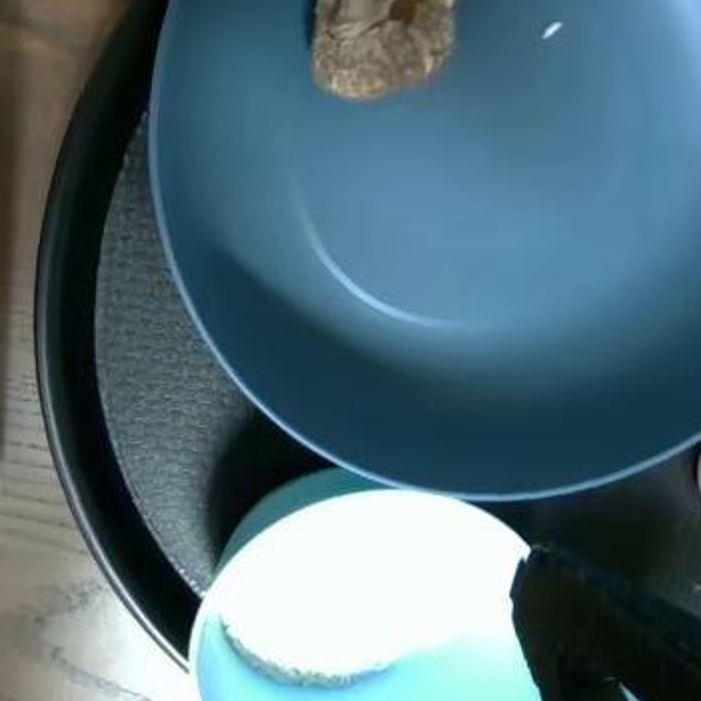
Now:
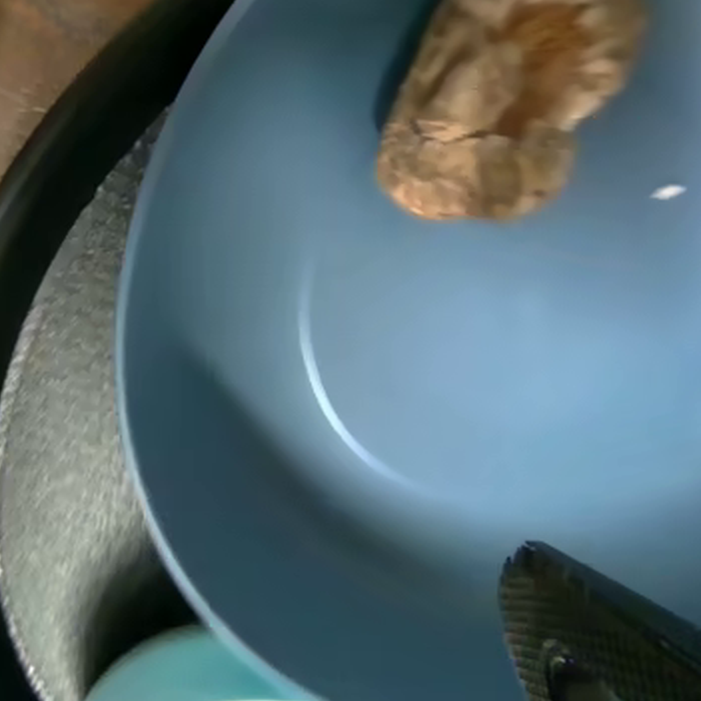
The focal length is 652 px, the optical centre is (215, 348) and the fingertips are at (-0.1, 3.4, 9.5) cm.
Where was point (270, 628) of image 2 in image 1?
[337, 433]
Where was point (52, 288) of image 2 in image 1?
[111, 240]
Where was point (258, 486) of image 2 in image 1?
[301, 347]
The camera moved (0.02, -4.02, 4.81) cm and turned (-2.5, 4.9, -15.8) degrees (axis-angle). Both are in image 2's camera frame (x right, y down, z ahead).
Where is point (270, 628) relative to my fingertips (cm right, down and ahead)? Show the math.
Same point in image 1: (337, 433)
Lens distortion: small
Corrected for the turn = (337, 433) rotated by (2.5, -4.9, 15.8) degrees = (257, 426)
Disparity in y = 426 - 628 = -202 px
Pixels from centre = 426 - 348 = 78 px
Depth = (focal length * move down - pixels from centre * move ahead) / disparity = (652 * (-4.02) - 78 * 4.81) / (-202) = (-2621.04 - 375.18) / (-202) = -2996.22 / (-202) = 14.8 cm
Right of the camera = (x - centre x) * depth / focal length = (270 - 215) * 14.8 / 652 = 1.2 cm
Down from the camera = (y - centre y) * depth / focal length = (628 - 348) * 14.8 / 652 = 6.4 cm
Offset = (right, down, depth) - fingertips = (1.2, 6.4, 14.8) - (-0.1, 3.4, 9.5) = (1.3, 3.0, 5.3) cm
Between the fingers? no
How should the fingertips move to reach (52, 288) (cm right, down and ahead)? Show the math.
Same point in image 1: (111, 240)
Lens distortion: small
Corrected for the turn = (111, 240) rotated by (2.5, -4.9, 15.8) degrees = (91, 176)
Disparity in y = 176 - 288 = -112 px
Pixels from centre = 176 - 348 = -172 px
Depth = (focal length * move down - pixels from centre * move ahead) / disparity = (652 * (-4.02) - (-172) * 4.81) / (-112) = (-2621.04 - (-827.32)) / (-112) = -1793.72 / (-112) = 16.0 cm
Right of the camera = (x - centre x) * depth / focal length = (52 - 215) * 16.0 / 652 = -4.0 cm
Down from the camera = (y - centre y) * depth / focal length = (288 - 348) * 16.0 / 652 = -1.5 cm
Offset = (right, down, depth) - fingertips = (-4.0, -1.5, 16.0) - (-0.1, 3.4, 9.5) = (-3.9, -4.9, 6.5) cm
Between the fingers? no
